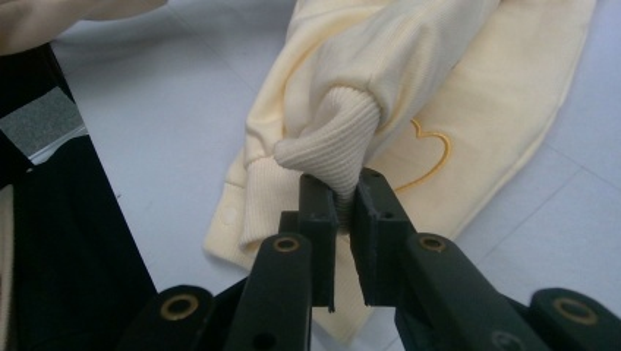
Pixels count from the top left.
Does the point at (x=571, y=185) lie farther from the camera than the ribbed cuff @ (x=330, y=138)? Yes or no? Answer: yes
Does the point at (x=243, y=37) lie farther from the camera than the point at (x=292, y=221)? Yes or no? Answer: yes
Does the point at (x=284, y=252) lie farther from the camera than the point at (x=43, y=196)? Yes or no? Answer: no
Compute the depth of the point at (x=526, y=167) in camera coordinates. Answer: about 16.1 cm
